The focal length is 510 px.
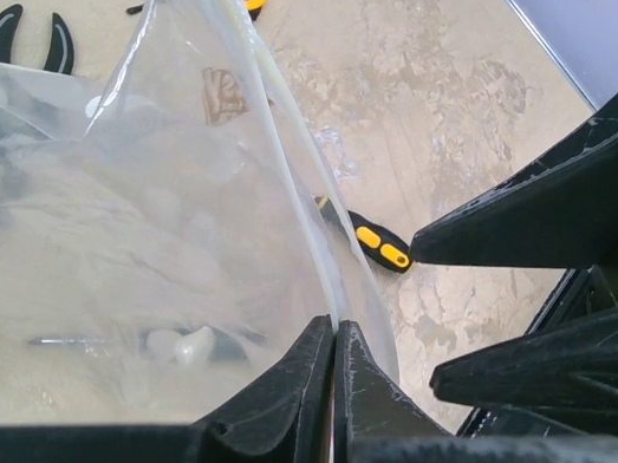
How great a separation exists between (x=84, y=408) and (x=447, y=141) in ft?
1.359

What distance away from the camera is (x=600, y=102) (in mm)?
690

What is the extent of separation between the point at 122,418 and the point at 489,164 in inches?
16.99

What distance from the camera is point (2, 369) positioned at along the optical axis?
1.163 feet

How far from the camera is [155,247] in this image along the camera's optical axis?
1.191 feet

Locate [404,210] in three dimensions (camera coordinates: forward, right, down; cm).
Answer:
(49.7, 9.5, -2.0)

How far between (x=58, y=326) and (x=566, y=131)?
1.924ft

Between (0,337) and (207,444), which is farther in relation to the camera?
(0,337)

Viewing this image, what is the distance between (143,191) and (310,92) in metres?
0.207

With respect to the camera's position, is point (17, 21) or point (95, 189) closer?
point (95, 189)

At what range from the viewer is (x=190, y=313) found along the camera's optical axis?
1.196 feet

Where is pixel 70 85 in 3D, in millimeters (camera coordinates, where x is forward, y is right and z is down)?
(408, -179, -111)

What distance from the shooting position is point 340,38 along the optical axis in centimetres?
52.9

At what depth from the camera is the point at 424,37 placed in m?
0.572

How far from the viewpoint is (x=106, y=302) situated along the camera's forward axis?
14.49 inches

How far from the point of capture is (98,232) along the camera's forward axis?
1.205 feet

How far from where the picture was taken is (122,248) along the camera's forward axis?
1.201ft

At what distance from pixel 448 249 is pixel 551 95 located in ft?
1.796

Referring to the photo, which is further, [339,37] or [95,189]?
[339,37]

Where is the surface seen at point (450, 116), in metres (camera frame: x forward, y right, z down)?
(0.553, 0.158, -0.127)

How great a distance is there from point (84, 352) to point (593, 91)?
2.317 feet

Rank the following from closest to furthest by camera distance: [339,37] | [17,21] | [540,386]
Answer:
[540,386] < [17,21] < [339,37]

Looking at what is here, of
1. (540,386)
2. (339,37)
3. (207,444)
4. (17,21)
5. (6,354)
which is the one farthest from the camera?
(339,37)
